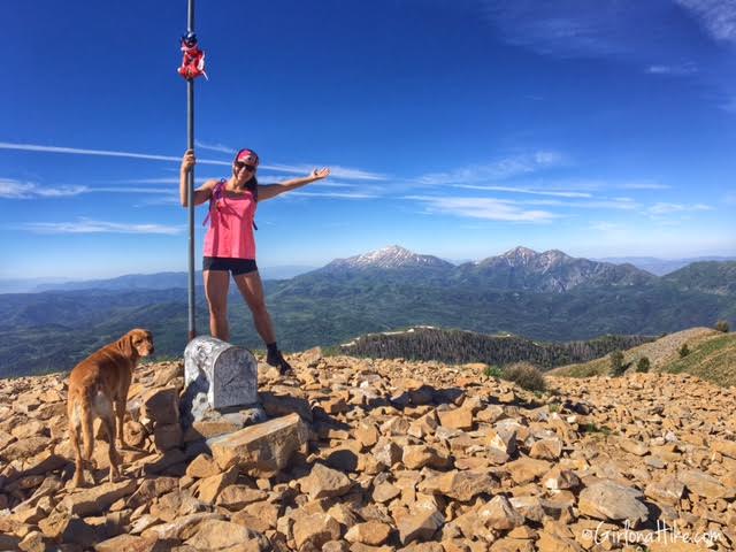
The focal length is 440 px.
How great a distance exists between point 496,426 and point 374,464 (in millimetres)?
2355

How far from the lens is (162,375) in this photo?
712 centimetres

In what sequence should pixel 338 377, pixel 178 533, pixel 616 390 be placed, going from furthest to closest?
pixel 616 390
pixel 338 377
pixel 178 533

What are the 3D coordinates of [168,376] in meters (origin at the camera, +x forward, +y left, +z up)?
(6.94, 3.12, -1.57)

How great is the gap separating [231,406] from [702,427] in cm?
859

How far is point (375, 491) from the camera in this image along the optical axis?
4832 mm

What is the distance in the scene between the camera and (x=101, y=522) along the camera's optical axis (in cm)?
409

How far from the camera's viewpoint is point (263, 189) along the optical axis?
6.82m

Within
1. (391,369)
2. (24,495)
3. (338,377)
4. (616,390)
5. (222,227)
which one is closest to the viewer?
(24,495)

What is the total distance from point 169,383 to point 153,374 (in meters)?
2.30

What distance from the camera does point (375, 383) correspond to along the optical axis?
8148 millimetres

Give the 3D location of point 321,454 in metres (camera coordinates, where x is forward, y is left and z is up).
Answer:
(5.47, 0.57, -2.20)

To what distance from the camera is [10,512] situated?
437 centimetres

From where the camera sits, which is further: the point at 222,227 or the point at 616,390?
the point at 616,390

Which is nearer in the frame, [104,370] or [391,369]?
[104,370]

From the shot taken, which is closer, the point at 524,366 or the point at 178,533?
the point at 178,533

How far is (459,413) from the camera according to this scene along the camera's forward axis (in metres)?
6.73

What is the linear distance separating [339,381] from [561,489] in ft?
14.0

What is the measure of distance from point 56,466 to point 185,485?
1.64m

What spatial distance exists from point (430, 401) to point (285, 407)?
8.85 feet

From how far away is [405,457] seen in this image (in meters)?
5.36

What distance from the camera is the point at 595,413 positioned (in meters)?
8.48

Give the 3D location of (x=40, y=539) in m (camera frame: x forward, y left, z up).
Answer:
(3.54, 2.61, -2.10)
